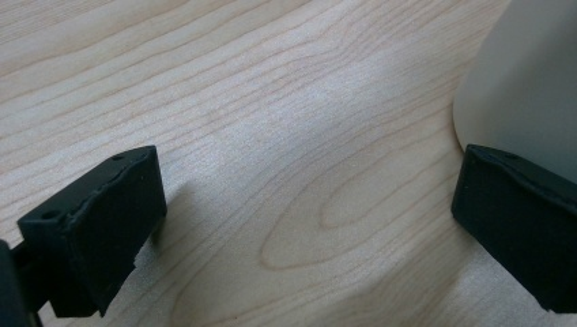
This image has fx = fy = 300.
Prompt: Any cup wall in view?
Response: yes

